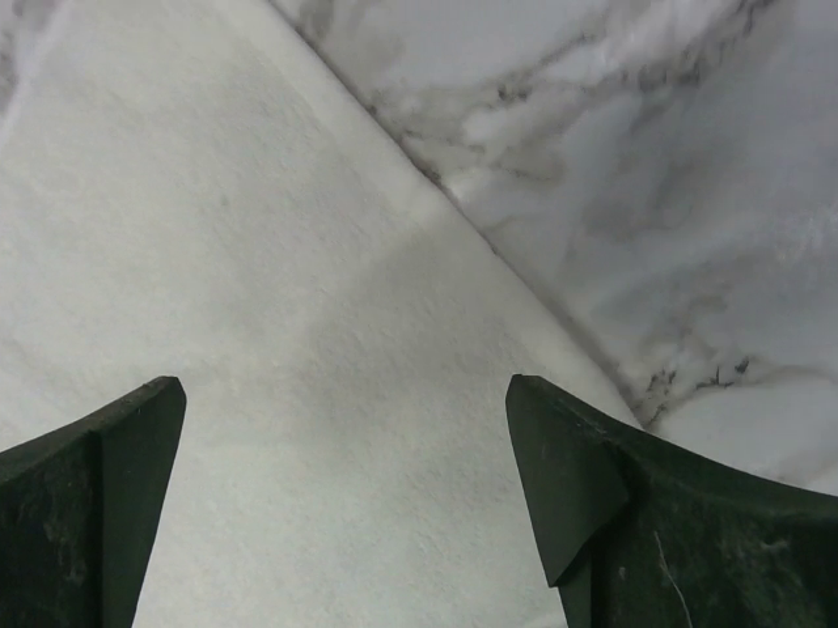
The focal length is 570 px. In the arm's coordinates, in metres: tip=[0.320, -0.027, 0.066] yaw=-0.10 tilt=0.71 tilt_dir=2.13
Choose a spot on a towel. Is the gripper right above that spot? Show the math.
Towel: at (207, 238)
Where the gripper would land: (425, 323)
Error right in the image ~ -0.092 m
Error up in the image ~ 0.022 m
Image right, in the arm's axes = (cos(yaw), sin(yaw)) = (cos(-0.10), sin(-0.10)) = (0.995, -0.100)
Image up, in the arm's axes = (-sin(yaw), cos(yaw)) = (0.100, 0.995)
Move = error right * image right + error up * image up = -0.092 * (0.995, -0.100) + 0.022 * (0.100, 0.995) = (-0.089, 0.031) m
New position = tip + move = (0.320, -0.027) + (-0.089, 0.031) = (0.231, 0.004) m
Distance to move = sqrt((-0.089)**2 + 0.031**2) = 0.094 m
Lined up (within 0.02 m)? 0.094 >= 0.02, so no
